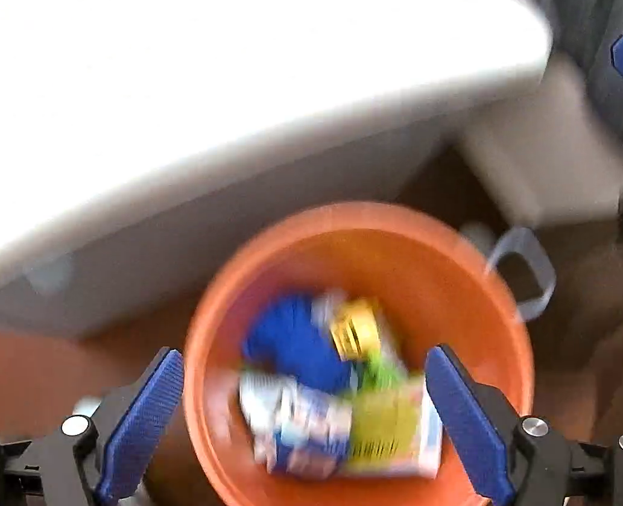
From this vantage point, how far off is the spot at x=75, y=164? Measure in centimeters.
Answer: 15.8 cm
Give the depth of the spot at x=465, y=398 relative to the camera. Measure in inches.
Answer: 3.4 in
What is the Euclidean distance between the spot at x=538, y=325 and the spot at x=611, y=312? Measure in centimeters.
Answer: 11.0 cm
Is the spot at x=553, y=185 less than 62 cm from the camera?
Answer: yes
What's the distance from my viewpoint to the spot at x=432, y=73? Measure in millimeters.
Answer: 212 mm
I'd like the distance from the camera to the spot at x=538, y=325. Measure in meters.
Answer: 0.392 m
